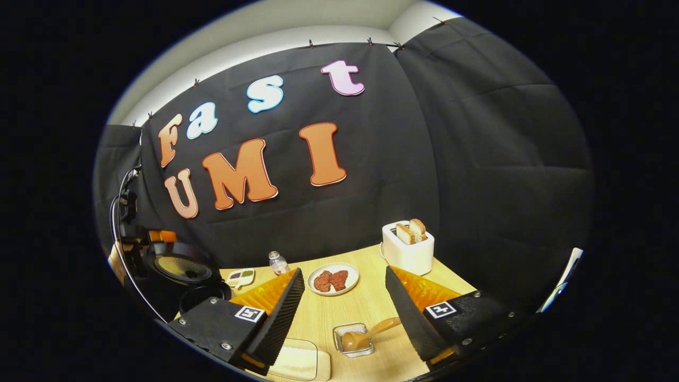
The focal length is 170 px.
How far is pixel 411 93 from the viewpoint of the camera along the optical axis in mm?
698

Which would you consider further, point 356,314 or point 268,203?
point 268,203

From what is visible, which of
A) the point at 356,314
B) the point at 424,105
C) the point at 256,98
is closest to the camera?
the point at 356,314

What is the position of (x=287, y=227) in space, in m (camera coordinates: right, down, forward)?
(-0.253, 0.178, 0.771)

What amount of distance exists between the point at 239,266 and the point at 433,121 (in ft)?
4.559

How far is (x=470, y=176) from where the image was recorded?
58.3 centimetres

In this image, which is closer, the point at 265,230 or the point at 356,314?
the point at 356,314

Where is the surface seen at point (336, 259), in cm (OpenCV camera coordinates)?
(-1.9, 33.9, 73.3)

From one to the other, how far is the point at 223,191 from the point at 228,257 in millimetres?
436

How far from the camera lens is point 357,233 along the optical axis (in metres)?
0.829

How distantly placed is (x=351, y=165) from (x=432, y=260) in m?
0.553

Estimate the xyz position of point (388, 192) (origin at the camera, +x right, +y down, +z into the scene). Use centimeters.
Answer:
(23.2, -1.5, 80.1)

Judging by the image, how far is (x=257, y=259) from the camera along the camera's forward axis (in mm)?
777

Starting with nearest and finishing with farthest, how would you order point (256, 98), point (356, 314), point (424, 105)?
point (356, 314) < point (256, 98) < point (424, 105)

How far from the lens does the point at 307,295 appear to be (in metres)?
0.501

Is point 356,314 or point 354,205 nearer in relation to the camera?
point 356,314

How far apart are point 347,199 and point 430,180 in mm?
457

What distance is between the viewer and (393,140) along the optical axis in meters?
0.748

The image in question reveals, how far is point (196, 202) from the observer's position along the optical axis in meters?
0.670

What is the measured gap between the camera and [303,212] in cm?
76.8

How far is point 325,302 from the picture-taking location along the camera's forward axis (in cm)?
45.5

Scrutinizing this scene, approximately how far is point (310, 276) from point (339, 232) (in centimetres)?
29.2

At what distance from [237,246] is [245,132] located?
25.87 inches
